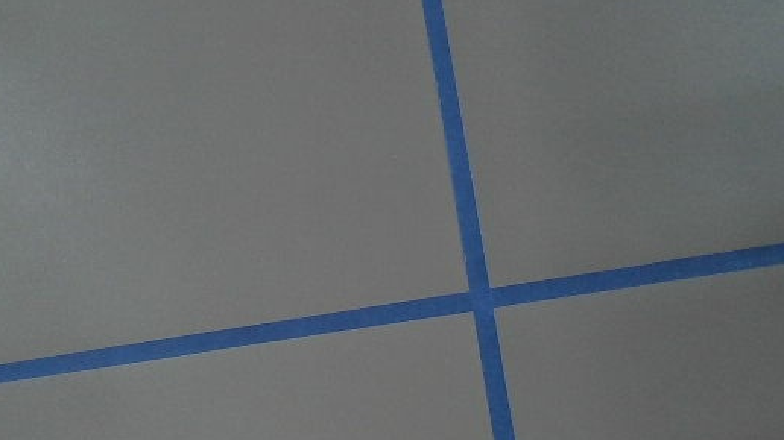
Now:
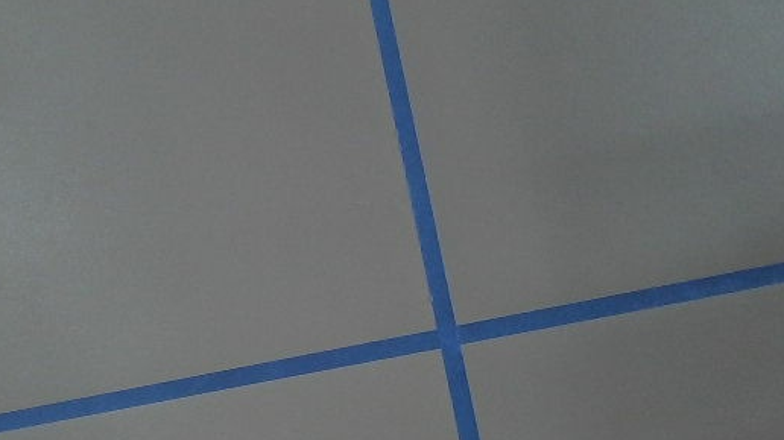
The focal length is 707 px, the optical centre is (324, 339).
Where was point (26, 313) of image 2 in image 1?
[44, 260]
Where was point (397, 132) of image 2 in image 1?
[436, 86]
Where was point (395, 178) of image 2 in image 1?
[433, 134]
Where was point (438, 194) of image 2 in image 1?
[476, 153]
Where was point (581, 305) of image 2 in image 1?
[619, 272]
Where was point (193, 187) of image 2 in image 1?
[222, 135]
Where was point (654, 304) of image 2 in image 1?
[694, 273]
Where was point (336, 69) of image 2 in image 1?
[375, 18]
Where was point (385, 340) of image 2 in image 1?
[415, 301]
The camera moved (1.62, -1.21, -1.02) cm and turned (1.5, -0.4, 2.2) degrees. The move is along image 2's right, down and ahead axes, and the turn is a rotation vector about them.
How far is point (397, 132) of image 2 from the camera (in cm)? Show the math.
Same point in image 1: (436, 86)
Lens distortion: small
Corrected for the turn = (436, 86) rotated by (-1.5, 0.4, -2.2) degrees = (431, 102)
Disparity in x = 431 - 397 = 34 px
Pixels from centre = 431 - 324 = 107 px
Depth = (focal length × move right - pixels from centre × move ahead) / disparity = (707 × 1.62 - 107 × (-1.02)) / 34 = (1145.34 - (-109.14)) / 34 = 1254.48 / 34 = 36.9 cm
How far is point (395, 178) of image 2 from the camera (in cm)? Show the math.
Same point in image 1: (433, 134)
Lens distortion: small
Corrected for the turn = (433, 134) rotated by (-1.5, 0.4, -2.2) degrees = (430, 150)
Disparity in x = 430 - 395 = 35 px
Pixels from centre = 430 - 324 = 106 px
Depth = (focal length × move right - pixels from centre × move ahead) / disparity = (707 × 1.62 - 106 × (-1.02)) / 35 = (1145.34 - (-108.12)) / 35 = 1253.46 / 35 = 35.8 cm
